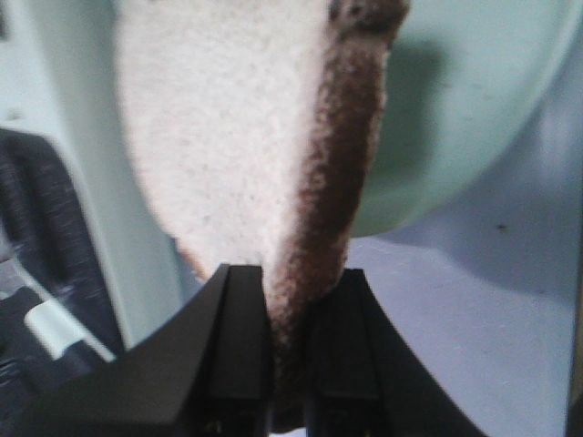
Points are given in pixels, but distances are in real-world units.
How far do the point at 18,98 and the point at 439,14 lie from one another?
0.22 metres

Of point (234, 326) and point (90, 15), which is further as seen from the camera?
point (90, 15)

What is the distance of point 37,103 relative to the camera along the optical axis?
221mm

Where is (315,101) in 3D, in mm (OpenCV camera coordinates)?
(4, -17, 78)

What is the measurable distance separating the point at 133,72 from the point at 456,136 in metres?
0.11

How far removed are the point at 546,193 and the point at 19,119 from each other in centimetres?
26.3

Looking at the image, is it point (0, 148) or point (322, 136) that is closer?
point (322, 136)

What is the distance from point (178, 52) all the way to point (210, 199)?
0.04 meters

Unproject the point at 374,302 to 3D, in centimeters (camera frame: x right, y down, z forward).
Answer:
(1.8, 2.3, 9.8)

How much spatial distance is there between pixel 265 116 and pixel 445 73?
54mm

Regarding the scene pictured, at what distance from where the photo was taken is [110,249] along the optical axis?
0.23m

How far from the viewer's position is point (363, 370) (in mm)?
77

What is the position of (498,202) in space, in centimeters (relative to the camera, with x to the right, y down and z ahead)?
(6.1, 0.1, 13.3)

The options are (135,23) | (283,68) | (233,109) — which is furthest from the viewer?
(135,23)

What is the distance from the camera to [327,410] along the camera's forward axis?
7.2 centimetres

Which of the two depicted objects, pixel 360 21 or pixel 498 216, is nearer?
pixel 360 21

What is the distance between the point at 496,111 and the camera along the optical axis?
0.381 feet

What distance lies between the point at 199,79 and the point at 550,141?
97mm

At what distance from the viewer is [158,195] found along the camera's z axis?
0.517ft

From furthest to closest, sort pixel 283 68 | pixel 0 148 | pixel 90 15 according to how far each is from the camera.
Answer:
pixel 0 148 → pixel 90 15 → pixel 283 68

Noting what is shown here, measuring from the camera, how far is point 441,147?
132 mm

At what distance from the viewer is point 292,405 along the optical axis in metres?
0.10

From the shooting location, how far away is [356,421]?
0.239 feet
